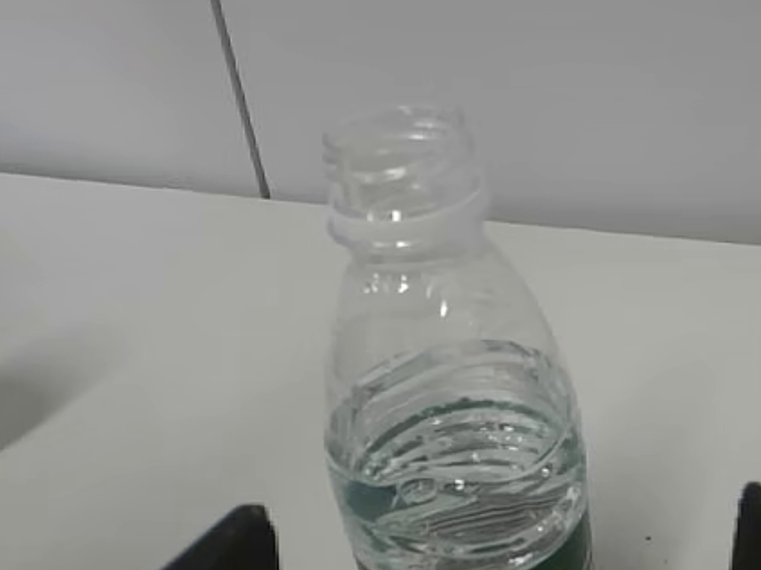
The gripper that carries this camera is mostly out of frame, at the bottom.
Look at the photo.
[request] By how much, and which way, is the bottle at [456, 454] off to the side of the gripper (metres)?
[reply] Roughly 0.009 metres to the left for the bottle at [456, 454].
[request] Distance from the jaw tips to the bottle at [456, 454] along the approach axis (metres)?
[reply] 0.068 metres.
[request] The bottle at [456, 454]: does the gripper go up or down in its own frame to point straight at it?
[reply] In the gripper frame, the vertical direction toward the bottle at [456, 454] is down.
